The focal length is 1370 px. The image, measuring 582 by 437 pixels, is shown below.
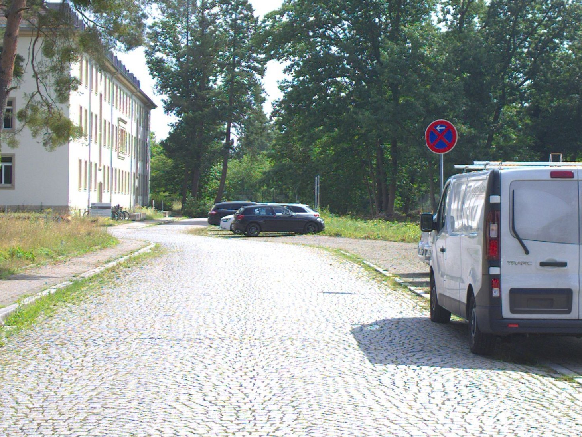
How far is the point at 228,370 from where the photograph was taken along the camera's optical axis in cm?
1160

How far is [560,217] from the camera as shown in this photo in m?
13.4

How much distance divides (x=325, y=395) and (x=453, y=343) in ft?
14.7

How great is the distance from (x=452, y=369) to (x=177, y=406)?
11.0 feet

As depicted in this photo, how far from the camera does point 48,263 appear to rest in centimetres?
2816

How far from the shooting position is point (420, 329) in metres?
16.0

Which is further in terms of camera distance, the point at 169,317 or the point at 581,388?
the point at 169,317

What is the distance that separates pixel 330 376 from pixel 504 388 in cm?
142

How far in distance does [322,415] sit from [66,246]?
78.3 feet

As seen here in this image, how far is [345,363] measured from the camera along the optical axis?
40.5 ft

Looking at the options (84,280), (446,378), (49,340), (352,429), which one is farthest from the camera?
(84,280)

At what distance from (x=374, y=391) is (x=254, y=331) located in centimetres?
464

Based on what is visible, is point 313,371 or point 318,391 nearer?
point 318,391

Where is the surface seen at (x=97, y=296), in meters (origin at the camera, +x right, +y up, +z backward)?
(-2.93, -1.17, -20.62)

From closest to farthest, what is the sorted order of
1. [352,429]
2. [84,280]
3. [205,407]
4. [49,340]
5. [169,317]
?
[352,429] < [205,407] < [49,340] < [169,317] < [84,280]

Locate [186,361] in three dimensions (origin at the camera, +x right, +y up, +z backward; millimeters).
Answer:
(-934, -1270, -12221)

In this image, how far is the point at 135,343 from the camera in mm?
13843

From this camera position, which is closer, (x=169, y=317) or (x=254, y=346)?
(x=254, y=346)

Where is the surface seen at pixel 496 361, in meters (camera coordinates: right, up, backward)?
(1.96, -1.35, -13.03)

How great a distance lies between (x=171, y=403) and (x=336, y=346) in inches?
163

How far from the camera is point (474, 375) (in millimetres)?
11862

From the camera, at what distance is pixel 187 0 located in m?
57.4

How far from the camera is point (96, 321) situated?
53.1ft
